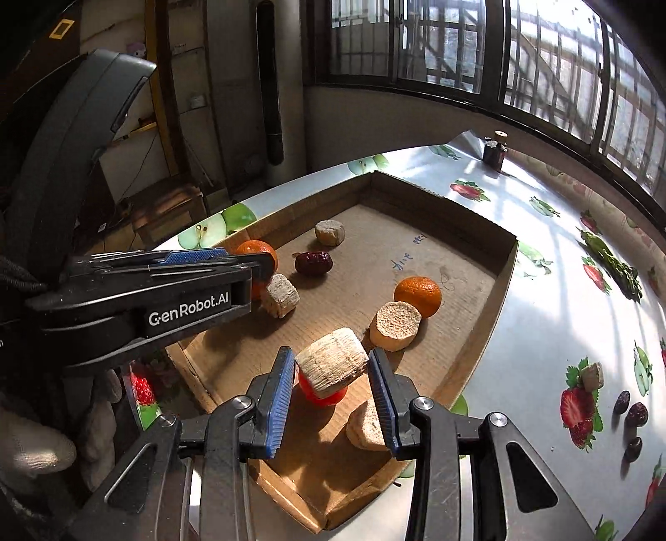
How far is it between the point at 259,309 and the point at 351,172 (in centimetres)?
25.3

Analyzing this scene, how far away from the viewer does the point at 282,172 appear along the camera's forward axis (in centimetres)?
178.7

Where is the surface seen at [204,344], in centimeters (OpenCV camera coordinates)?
(-9.6, 4.4, 17.6)

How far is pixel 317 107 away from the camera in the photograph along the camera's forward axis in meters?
1.560

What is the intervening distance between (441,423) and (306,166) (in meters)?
2.276

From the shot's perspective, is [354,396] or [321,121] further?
[321,121]

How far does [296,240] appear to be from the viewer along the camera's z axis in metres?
0.260

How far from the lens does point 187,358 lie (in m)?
0.167

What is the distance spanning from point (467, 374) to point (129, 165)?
6.930 ft

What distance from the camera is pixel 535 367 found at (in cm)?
15.4

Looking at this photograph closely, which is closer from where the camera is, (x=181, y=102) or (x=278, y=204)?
(x=278, y=204)

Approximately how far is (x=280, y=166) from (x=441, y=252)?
5.923ft

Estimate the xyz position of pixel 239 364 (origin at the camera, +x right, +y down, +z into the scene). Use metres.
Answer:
(-0.063, 0.054, 0.165)

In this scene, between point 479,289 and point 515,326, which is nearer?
point 515,326

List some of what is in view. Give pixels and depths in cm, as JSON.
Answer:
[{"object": "tan chunk", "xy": [332, 367], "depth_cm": 10.6}]

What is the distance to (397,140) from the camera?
131.5 centimetres

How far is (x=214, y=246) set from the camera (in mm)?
202

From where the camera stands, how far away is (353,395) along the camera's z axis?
15.0 cm
